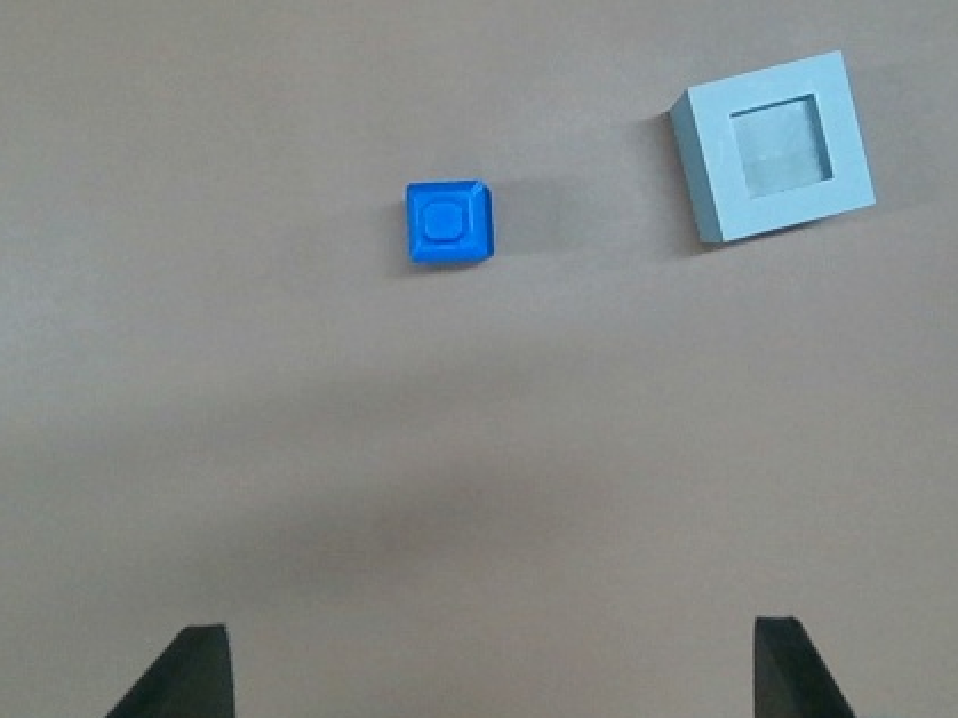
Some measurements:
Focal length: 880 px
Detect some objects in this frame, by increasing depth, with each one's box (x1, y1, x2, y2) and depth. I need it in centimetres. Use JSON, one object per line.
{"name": "light blue square block", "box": [670, 53, 876, 242], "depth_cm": 50.9}
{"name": "small blue cube", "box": [405, 181, 494, 265], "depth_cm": 50.9}

